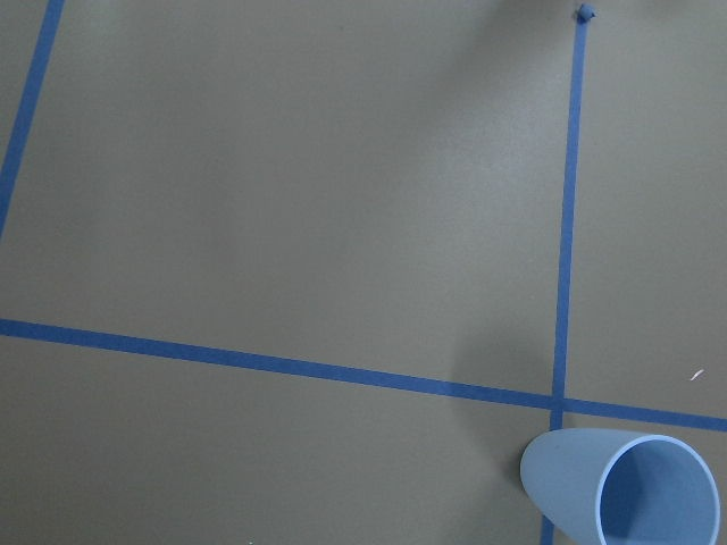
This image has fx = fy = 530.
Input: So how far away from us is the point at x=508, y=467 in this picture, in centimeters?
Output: 38.1
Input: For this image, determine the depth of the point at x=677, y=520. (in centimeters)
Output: 31.1
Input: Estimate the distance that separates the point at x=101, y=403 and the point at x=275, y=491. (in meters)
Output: 0.125
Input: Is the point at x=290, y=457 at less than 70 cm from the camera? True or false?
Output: True
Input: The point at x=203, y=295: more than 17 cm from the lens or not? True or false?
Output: True
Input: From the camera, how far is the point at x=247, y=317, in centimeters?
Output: 36.0
